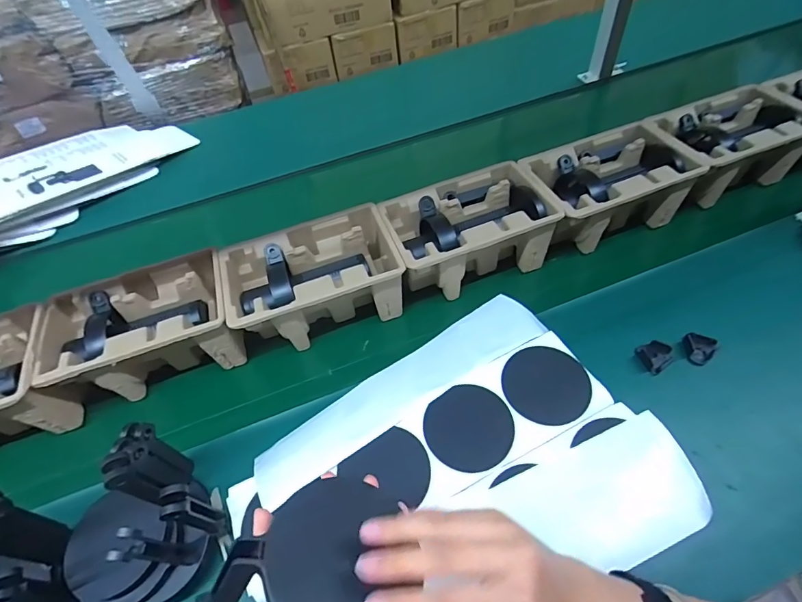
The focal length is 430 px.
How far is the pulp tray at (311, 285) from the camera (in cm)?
59.4
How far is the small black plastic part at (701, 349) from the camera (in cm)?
53.0
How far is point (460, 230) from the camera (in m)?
0.58
